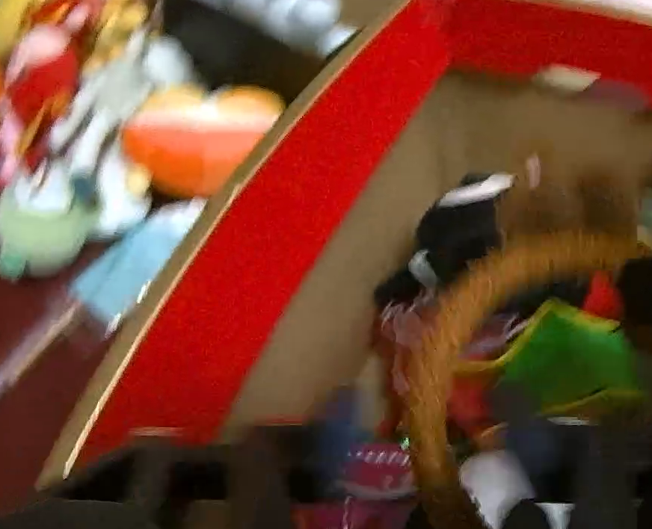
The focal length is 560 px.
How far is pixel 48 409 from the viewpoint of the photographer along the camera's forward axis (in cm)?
58.1

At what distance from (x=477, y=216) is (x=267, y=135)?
15.9 cm

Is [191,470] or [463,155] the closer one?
[191,470]

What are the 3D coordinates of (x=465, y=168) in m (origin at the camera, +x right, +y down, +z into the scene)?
(0.115, -0.081, 0.452)

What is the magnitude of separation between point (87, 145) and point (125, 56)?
142 millimetres

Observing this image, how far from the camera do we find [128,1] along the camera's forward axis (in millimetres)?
708

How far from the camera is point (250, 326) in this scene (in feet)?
0.89

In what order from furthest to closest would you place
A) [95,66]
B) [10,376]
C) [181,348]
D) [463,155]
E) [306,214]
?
1. [95,66]
2. [10,376]
3. [463,155]
4. [306,214]
5. [181,348]

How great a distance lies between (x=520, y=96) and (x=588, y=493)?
38.2 centimetres

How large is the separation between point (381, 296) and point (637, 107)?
0.24m

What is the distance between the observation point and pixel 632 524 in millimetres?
61

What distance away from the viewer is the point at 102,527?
6.8 centimetres

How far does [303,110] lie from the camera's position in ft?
0.94

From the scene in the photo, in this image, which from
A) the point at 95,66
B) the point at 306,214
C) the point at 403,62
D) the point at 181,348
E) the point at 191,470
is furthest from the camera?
the point at 95,66

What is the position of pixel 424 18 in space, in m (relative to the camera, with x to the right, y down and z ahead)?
(0.063, -0.173, 0.361)

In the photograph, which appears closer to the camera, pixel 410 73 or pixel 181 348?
pixel 181 348

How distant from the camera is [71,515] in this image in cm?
7.0

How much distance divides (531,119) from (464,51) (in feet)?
0.26

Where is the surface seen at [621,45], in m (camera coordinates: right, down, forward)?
(0.196, -0.152, 0.322)

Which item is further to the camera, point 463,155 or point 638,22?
point 463,155

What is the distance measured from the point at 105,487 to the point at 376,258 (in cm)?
33.0

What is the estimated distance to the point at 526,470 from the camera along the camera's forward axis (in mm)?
91

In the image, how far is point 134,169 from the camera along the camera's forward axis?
0.69m
